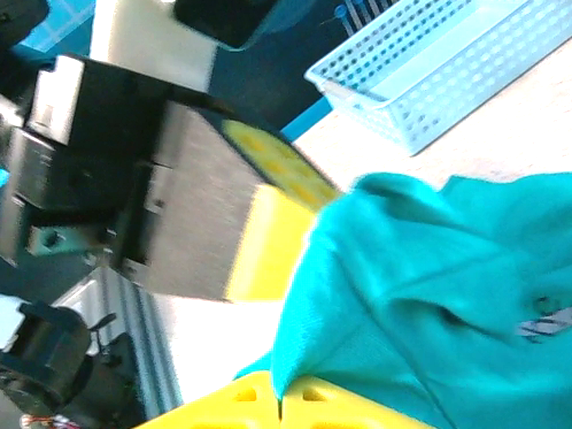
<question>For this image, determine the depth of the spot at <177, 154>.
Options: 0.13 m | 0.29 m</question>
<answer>0.13 m</answer>
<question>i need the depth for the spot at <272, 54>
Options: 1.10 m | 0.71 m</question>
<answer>0.71 m</answer>
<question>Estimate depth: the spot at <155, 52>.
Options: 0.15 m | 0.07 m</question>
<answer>0.15 m</answer>
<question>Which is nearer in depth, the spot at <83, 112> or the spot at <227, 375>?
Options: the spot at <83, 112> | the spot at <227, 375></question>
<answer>the spot at <83, 112></answer>
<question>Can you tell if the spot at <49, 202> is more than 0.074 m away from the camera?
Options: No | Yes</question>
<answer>Yes</answer>
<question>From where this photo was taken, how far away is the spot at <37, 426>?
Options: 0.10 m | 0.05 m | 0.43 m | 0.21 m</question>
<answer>0.43 m</answer>
